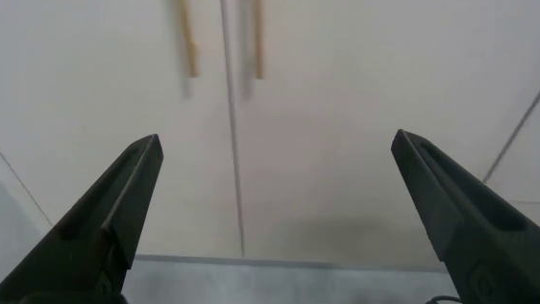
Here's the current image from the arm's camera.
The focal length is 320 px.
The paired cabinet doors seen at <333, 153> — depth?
About 495 millimetres.
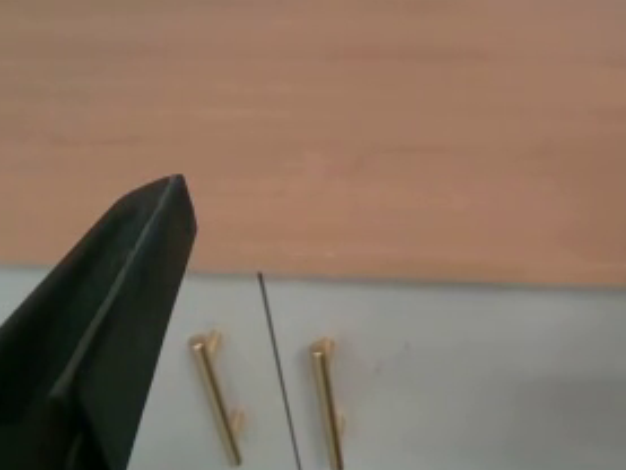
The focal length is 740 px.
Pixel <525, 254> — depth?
About 422 millimetres.
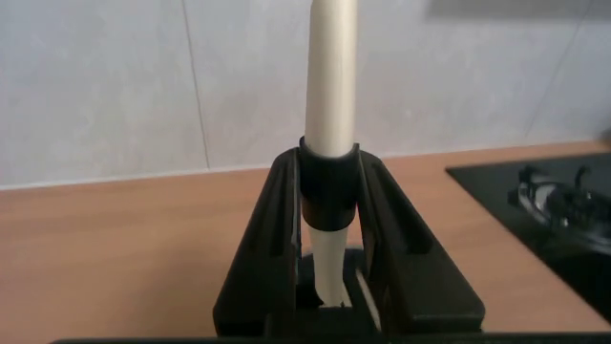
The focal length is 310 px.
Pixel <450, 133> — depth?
About 638 millimetres.
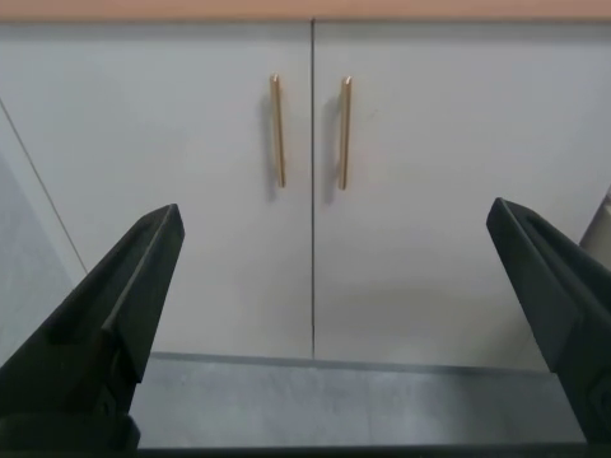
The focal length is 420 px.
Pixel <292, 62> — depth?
About 478 millimetres.
